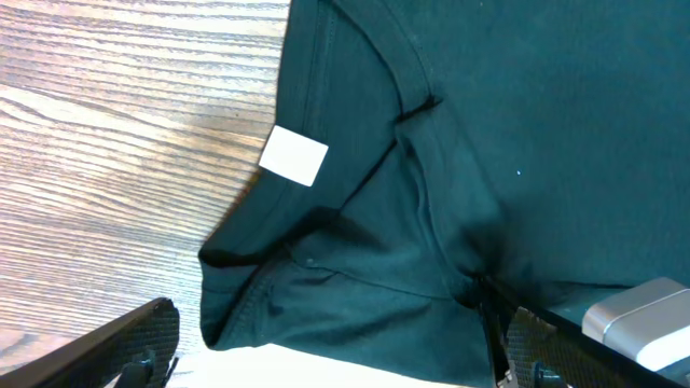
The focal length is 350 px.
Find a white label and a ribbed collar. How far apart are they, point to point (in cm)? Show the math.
White label: at (293, 156), depth ≈ 21.6 cm
Ribbed collar: at (415, 81), depth ≈ 21.3 cm
Offset in the image plane ≈ 8.7 cm
Depth offset = 21.6 - 21.3 = 0.3 cm
Distance = √(offset in the image plane² + depth offset²) = √(8.7² + 0.3²) = 8.7 cm
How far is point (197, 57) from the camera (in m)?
0.198
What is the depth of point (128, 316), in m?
0.078
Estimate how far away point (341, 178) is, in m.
0.225
